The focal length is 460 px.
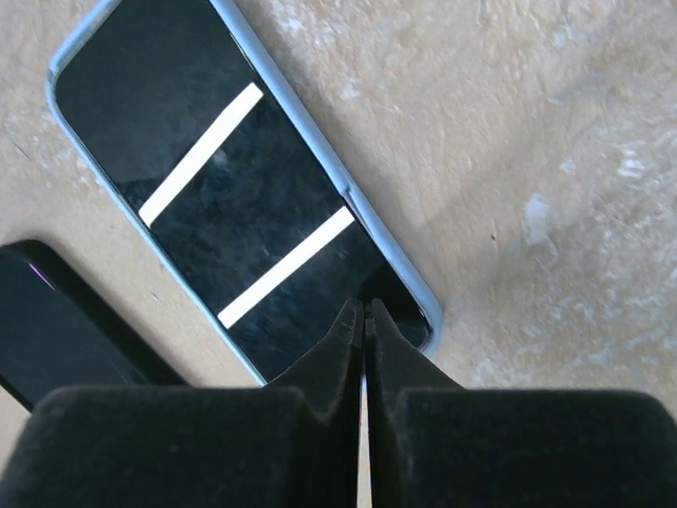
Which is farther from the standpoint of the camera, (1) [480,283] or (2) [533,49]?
(1) [480,283]

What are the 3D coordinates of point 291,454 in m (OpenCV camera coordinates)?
(-0.004, 0.015, 0.035)

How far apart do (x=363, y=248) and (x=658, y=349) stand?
101 mm

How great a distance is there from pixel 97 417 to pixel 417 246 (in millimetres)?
128

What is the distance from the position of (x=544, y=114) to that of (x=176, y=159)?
11.6 cm

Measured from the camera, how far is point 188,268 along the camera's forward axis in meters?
0.168

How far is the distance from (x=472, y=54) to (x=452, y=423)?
12.3 cm

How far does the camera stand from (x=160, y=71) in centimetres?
14.7

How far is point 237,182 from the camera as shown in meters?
0.151

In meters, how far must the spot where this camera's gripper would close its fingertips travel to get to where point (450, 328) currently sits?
0.034

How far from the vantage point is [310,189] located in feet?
0.473

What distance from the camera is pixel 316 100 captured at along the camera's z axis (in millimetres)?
147

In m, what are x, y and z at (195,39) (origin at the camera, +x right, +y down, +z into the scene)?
(-0.042, -0.064, 0.140)

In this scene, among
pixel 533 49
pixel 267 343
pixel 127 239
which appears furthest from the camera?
pixel 127 239

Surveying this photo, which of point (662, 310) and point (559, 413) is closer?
point (559, 413)

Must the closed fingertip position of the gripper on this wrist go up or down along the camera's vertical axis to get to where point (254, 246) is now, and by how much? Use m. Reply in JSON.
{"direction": "up", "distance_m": 0.020}

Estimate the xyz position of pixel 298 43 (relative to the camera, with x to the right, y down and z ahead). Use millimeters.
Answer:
(-12, -64, 143)

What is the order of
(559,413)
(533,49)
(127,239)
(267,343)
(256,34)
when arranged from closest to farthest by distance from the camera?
(559,413) → (533,49) → (256,34) → (267,343) → (127,239)

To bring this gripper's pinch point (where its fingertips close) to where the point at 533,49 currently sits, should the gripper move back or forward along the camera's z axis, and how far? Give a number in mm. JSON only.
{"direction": "back", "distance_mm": 25}

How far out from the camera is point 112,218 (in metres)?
0.188

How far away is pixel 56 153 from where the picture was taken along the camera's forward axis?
18.5 centimetres

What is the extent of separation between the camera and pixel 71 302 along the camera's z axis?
0.643ft

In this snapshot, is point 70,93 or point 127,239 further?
point 127,239

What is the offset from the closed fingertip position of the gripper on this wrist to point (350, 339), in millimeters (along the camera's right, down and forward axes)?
(-6, 2, -43)

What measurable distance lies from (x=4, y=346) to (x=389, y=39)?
8.45 inches

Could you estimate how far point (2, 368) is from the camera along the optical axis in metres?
0.224
